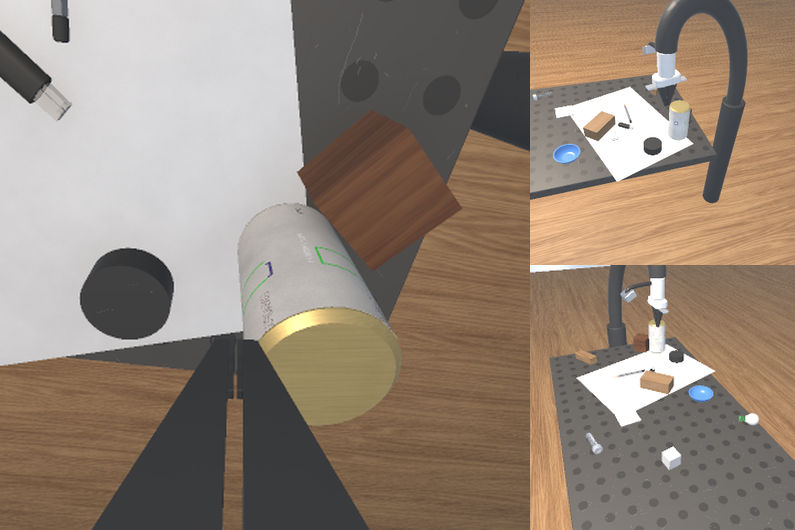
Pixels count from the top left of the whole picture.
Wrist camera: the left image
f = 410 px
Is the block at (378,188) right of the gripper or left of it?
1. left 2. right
2
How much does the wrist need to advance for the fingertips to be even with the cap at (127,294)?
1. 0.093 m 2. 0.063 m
1
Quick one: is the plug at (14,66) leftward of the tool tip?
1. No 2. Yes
2
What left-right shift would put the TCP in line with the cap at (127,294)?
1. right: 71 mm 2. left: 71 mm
2
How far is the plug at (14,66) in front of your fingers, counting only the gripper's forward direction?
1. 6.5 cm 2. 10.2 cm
2
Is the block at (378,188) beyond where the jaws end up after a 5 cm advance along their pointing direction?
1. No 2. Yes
2
